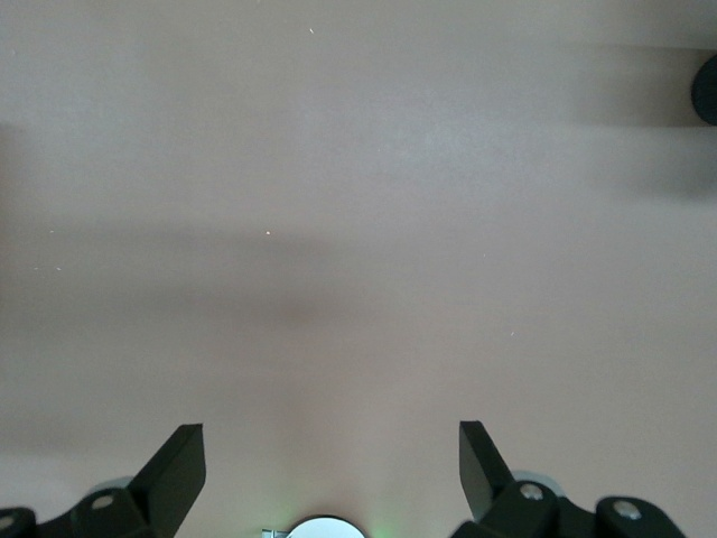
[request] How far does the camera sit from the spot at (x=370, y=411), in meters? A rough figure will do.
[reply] 0.68 m
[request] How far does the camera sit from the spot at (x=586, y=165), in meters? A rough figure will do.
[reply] 0.60 m
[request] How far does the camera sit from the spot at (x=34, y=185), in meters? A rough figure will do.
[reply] 0.61 m
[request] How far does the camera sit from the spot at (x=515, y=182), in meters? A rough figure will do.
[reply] 0.60 m
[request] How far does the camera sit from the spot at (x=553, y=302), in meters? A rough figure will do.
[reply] 0.64 m
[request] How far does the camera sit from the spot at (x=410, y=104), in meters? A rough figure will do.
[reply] 0.58 m
